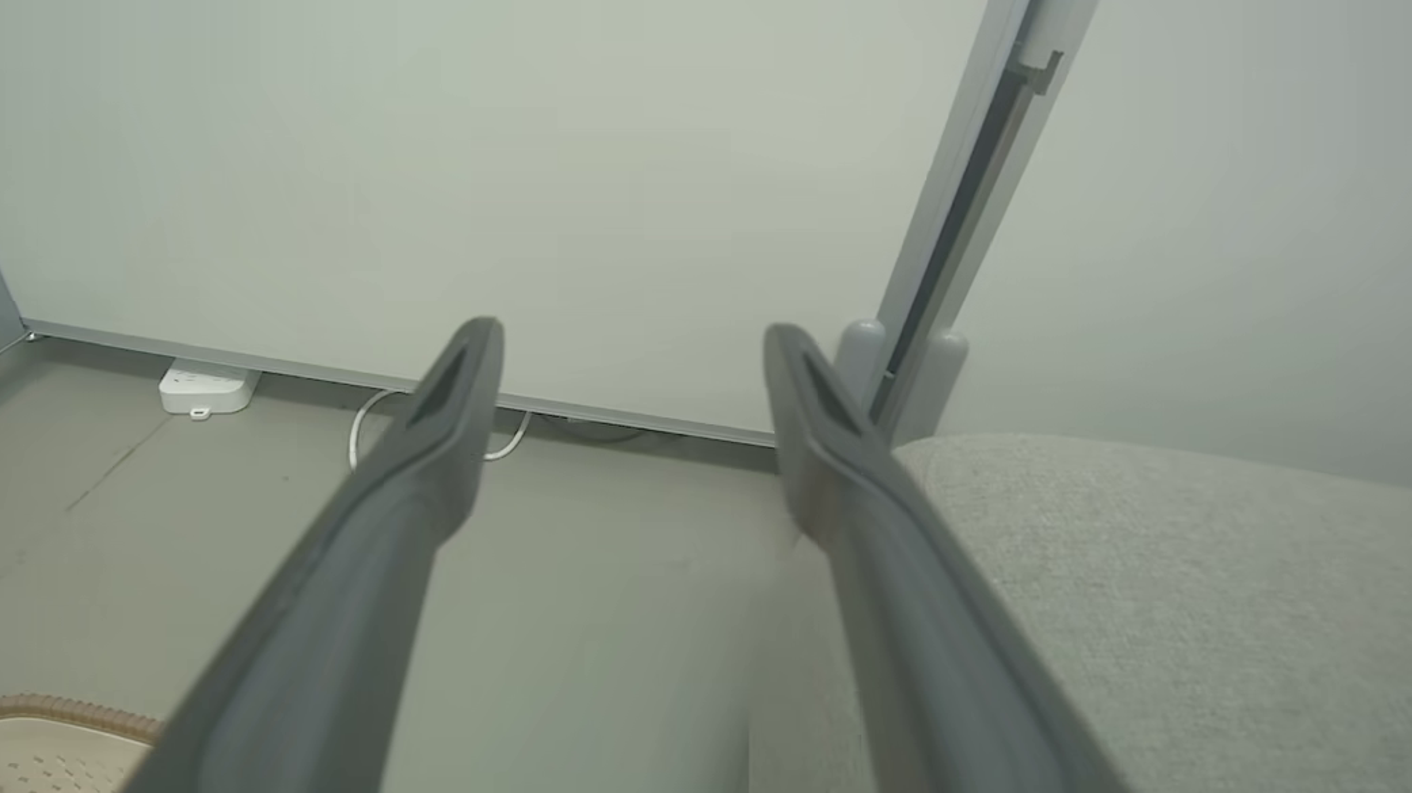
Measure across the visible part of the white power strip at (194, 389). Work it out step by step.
True size ≈ 10.1 cm
Edge pixels: (159, 384), (250, 399)
Apparent size = sqrt((250 - 159)^2 + (399 - 384)^2) = 92 px
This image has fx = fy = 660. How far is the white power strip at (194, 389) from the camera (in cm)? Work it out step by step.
Distance = focal length * true size / apparent size = 660 * 10.1 / 92 = 72.5 cm
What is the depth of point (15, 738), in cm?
35.3
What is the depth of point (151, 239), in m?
0.669
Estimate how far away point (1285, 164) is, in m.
0.513
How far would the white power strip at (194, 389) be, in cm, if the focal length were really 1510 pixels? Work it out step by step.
Distance = focal length * true size / apparent size = 1510 * 10.1 / 92 = 165.8 cm
